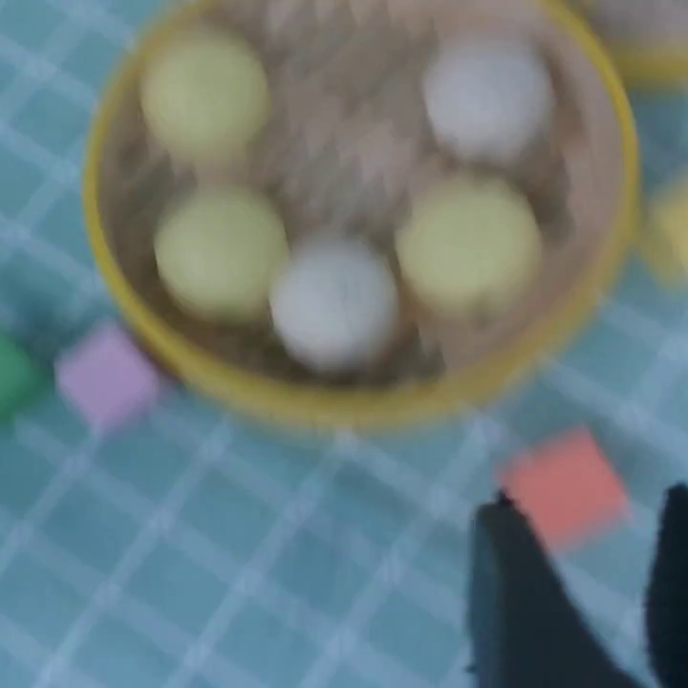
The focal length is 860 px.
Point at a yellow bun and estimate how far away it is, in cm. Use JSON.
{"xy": [469, 249], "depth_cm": 36.6}
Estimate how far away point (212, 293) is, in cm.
37.9
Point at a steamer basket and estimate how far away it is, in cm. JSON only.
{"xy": [346, 154], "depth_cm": 41.5}
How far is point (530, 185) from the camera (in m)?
0.387
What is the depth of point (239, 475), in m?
0.405
